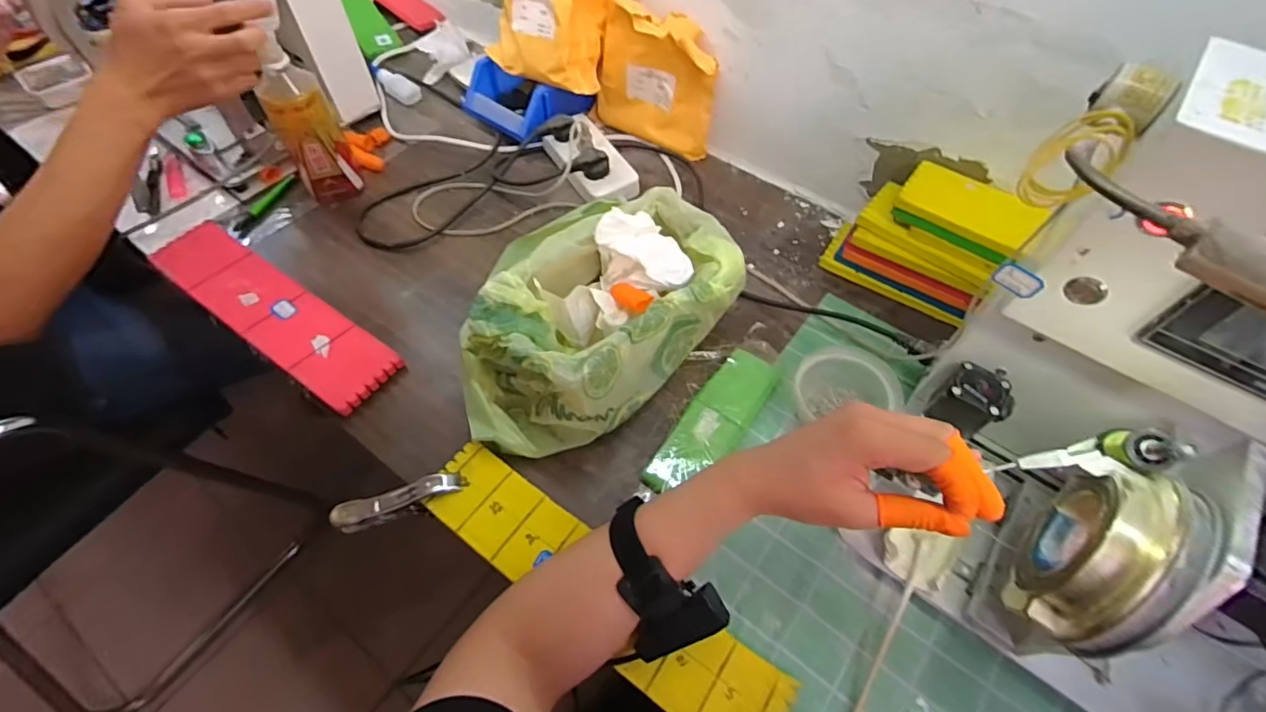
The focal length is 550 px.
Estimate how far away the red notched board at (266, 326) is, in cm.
61.0
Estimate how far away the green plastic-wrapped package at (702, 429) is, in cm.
54.8
